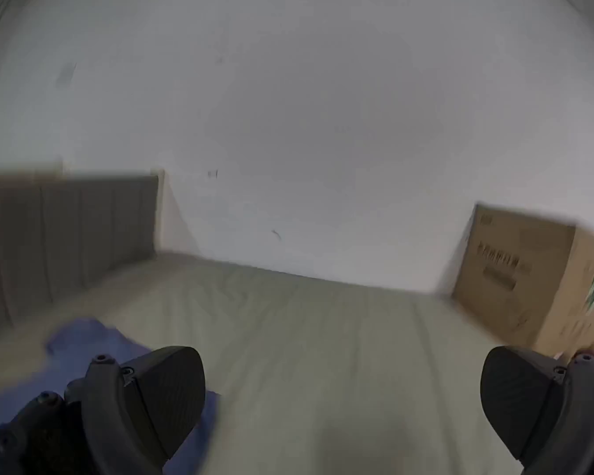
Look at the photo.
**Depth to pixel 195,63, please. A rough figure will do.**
The camera is 96 cm from pixel 195,63.

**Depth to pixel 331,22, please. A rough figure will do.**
The camera is 87 cm from pixel 331,22.

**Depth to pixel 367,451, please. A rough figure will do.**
The camera is 31 cm from pixel 367,451.

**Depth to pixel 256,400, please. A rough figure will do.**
The camera is 41 cm from pixel 256,400.

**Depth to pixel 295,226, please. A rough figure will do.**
The camera is 109 cm from pixel 295,226.

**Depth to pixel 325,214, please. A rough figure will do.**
The camera is 107 cm from pixel 325,214.

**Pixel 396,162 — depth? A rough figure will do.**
Close to 100 cm.

